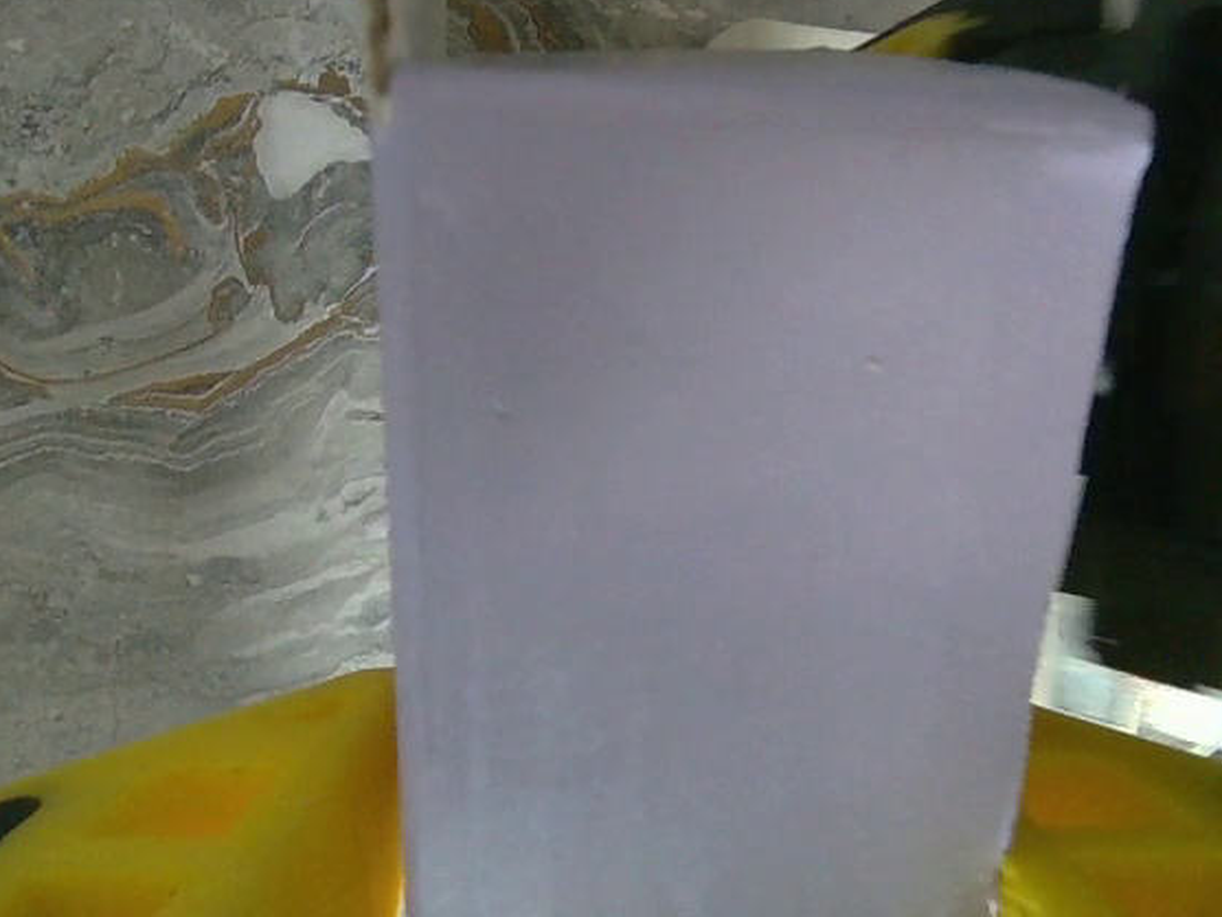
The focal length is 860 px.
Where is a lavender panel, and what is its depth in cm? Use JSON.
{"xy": [740, 479], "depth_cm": 5.2}
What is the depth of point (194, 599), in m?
0.174
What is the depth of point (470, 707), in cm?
5.8
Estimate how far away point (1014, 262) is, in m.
0.049
